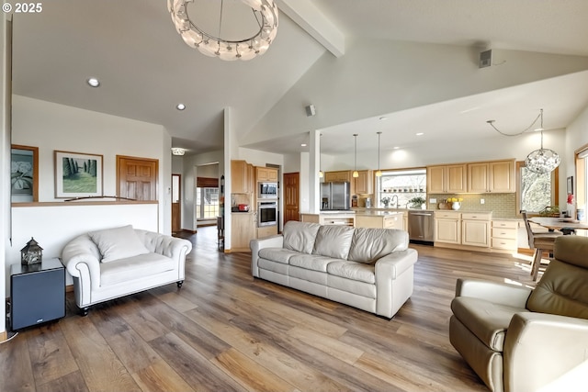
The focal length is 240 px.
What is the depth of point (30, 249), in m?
2.55
